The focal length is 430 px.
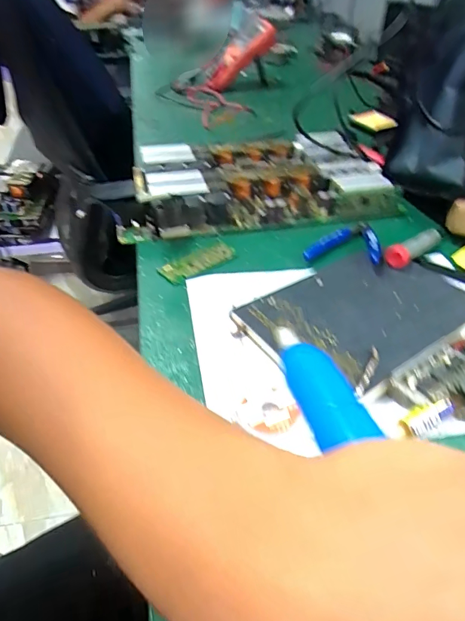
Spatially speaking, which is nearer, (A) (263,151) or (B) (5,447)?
(A) (263,151)

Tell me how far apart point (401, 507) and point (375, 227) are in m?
0.48

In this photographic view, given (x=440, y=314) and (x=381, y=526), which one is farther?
(x=440, y=314)

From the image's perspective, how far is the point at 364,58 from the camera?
1.23m

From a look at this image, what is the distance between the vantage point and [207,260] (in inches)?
18.44

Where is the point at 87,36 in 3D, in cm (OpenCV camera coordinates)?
(-39.1, -74.0, 116.0)

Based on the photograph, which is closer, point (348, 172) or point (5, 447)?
point (348, 172)

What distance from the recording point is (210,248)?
1.600 feet

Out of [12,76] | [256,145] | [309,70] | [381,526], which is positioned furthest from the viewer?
[309,70]

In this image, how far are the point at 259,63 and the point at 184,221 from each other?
72.6cm

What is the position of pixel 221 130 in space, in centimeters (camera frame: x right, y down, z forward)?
(-2.1, -34.4, 82.2)

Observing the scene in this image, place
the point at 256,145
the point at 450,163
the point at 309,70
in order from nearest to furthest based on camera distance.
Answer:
the point at 450,163 < the point at 256,145 < the point at 309,70

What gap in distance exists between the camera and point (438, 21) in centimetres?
48.2

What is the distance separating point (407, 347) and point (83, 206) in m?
0.74

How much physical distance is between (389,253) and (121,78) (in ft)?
3.71

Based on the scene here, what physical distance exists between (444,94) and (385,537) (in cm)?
55.0

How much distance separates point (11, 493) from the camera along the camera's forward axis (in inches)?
42.81

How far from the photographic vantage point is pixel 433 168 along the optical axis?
0.53 m

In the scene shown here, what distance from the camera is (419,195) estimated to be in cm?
57.0

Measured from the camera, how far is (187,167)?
0.59 meters

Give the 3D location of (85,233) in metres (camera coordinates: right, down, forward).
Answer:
(-0.320, -0.169, 0.937)

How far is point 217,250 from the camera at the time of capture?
48.1 cm

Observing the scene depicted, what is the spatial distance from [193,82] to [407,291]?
78.7 centimetres
